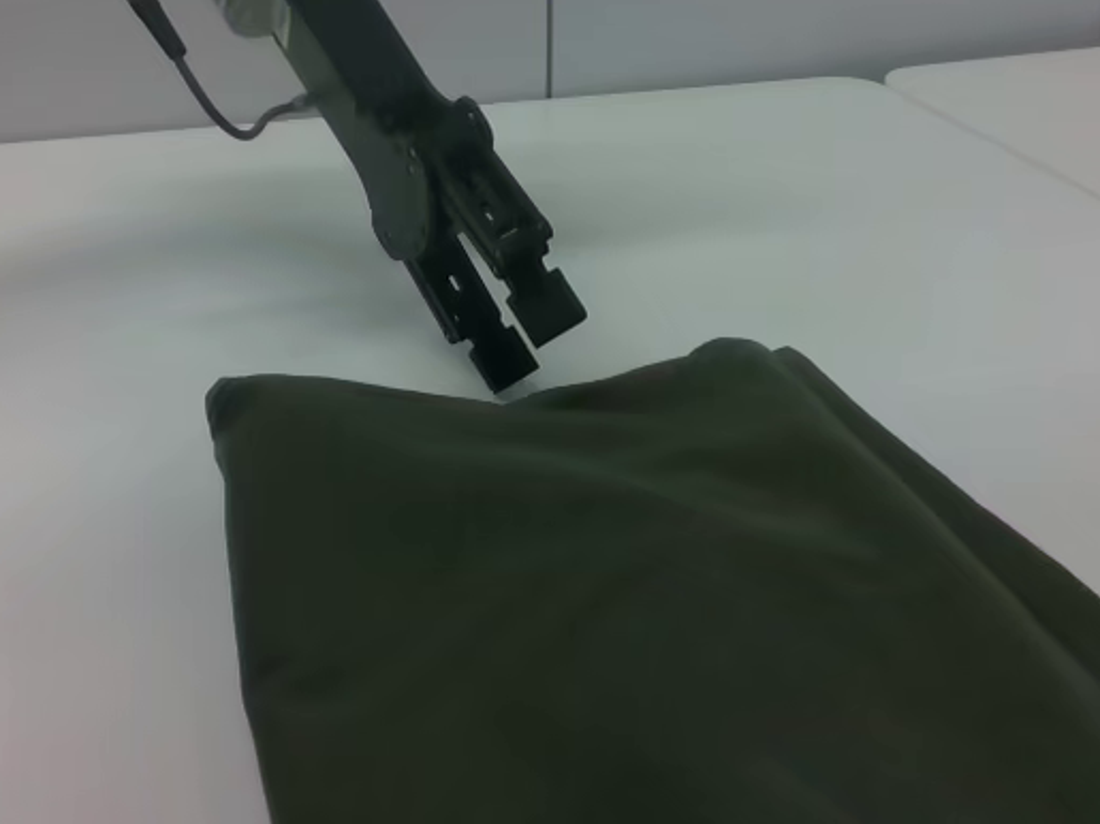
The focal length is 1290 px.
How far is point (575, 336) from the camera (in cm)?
50.0
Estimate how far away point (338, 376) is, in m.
0.477
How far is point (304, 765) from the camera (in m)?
0.293
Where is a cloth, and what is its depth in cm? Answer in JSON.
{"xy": [671, 590], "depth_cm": 35.1}
